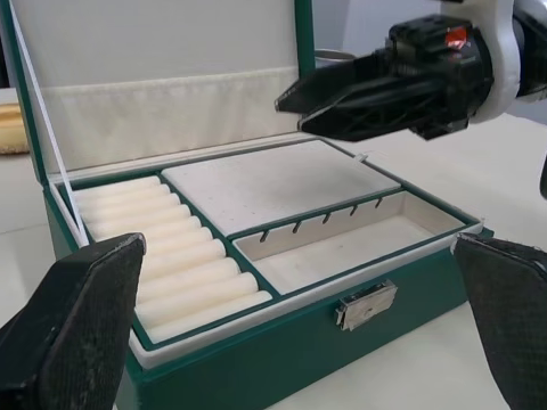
[request] Can you tell how far the surface at <57, 249> is from the camera?
[reply] approximately 28.3 cm
[request] Which sits in front relative to the camera, the surface at <425, 82> or the surface at <193, 134>?
[reply] the surface at <425, 82>
[request] For this image, determine the depth of the surface at <190, 16>.
[reply] approximately 32.9 cm
[request] Need to know the nearer one: the surface at <71, 309> or the surface at <230, 306>.
[reply] the surface at <71, 309>
[request] Any idea how far the surface at <57, 249> is from the surface at <193, 134>?
[reply] approximately 12.8 cm
[request] Report the point-to-point distance between the surface at <230, 306> and the surface at <190, 16>.
[reply] approximately 22.9 cm
[request] Give me the range from the camera to the surface at <217, 106>.
[reply] approximately 35.3 cm
